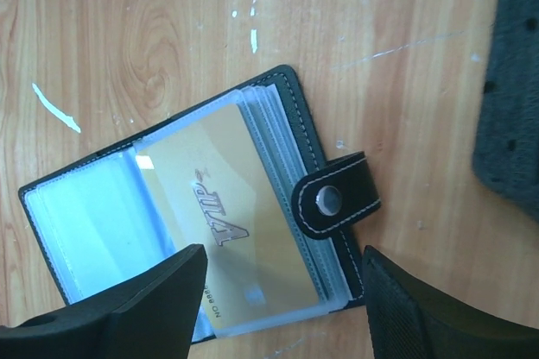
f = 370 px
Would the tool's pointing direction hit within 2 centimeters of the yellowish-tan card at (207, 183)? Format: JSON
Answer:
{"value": false}
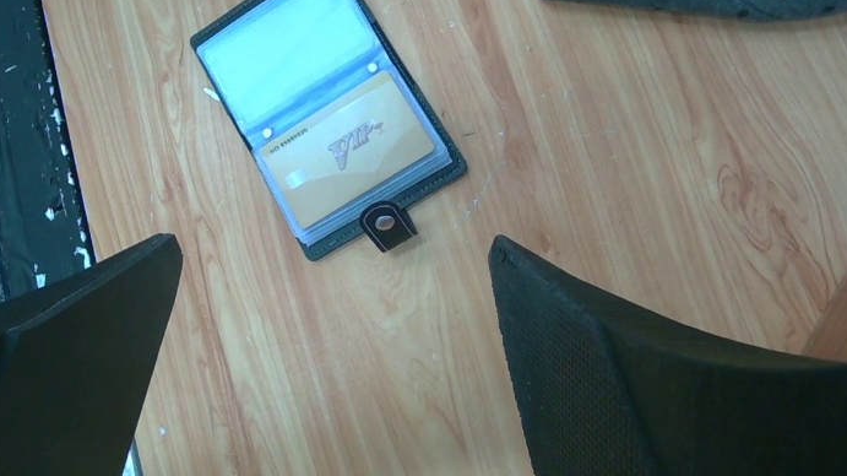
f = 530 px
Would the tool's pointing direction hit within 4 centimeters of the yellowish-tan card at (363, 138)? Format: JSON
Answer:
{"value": false}
